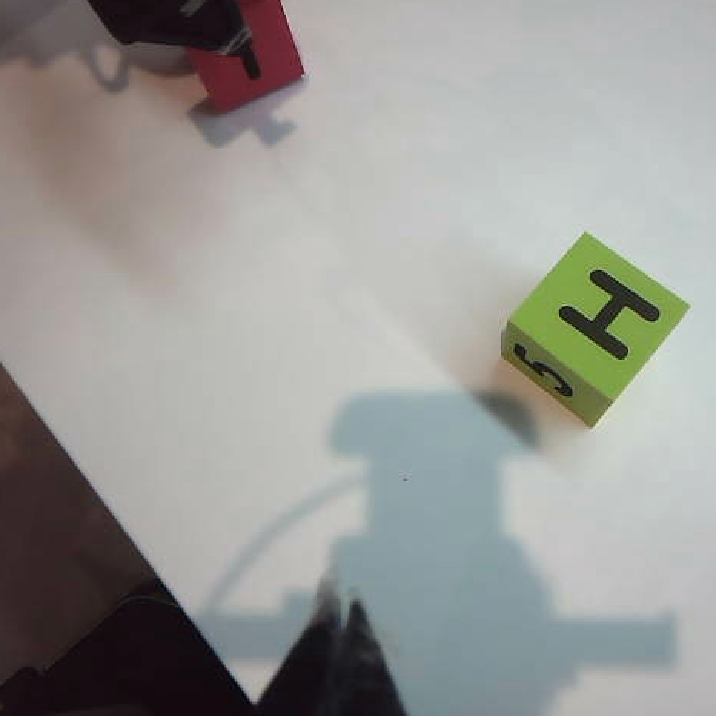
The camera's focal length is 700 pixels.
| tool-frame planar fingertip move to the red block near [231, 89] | 0.089 m to the left; 0.005 m up |
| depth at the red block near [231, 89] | 0.363 m |
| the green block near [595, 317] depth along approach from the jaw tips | 0.179 m |
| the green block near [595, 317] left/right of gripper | Right |
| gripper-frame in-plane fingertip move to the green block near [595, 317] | 0.079 m to the right; 0.052 m down |
